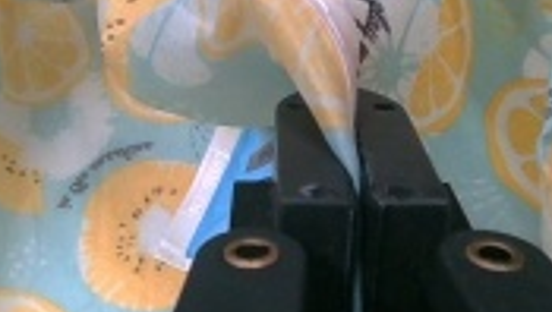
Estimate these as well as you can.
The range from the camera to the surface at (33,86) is 21.7 cm.
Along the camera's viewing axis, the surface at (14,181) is 20.8 cm out.
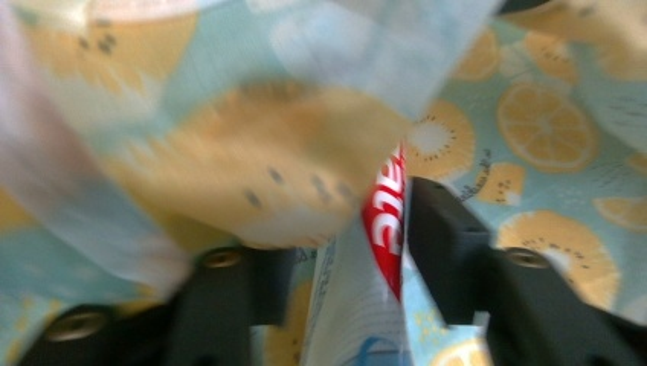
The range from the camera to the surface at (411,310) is 12.1 cm.
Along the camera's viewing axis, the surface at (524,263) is 6.7 cm out.
